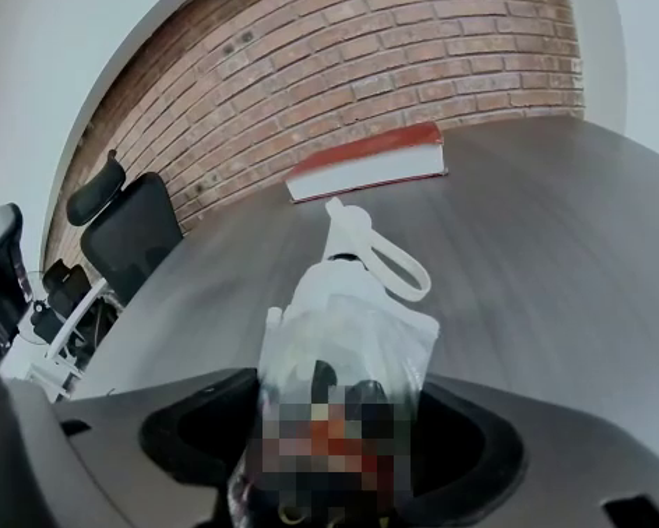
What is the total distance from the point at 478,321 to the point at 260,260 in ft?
0.846

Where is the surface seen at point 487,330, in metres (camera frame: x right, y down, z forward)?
(0.099, 0.041, 0.110)

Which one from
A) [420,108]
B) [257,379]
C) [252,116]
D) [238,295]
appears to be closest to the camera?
[257,379]

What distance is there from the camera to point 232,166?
0.719 meters

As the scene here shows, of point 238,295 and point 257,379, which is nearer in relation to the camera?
point 257,379

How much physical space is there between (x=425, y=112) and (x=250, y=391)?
76.3cm

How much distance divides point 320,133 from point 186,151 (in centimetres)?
53.6

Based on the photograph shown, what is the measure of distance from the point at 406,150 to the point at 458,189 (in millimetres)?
95

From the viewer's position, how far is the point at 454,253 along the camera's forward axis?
16.6 cm

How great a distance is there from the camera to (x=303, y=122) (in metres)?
0.601

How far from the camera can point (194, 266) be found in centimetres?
37.9

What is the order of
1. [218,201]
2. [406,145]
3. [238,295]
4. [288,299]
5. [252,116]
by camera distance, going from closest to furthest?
[288,299], [238,295], [406,145], [252,116], [218,201]

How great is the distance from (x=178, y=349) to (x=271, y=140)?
2.237ft

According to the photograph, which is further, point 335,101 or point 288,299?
point 335,101

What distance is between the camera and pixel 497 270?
0.136 metres

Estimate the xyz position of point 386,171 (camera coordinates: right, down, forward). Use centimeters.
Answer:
(8.7, -14.3, 30.4)

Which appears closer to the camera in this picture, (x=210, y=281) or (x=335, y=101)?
(x=210, y=281)

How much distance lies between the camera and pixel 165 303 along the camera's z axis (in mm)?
313

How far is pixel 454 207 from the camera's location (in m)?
0.212

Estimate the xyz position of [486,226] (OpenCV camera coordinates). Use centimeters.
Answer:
(15.0, -3.6, 17.3)

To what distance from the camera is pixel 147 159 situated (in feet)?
2.308

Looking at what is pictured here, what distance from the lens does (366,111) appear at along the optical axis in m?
0.559

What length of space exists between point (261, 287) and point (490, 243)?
0.777ft
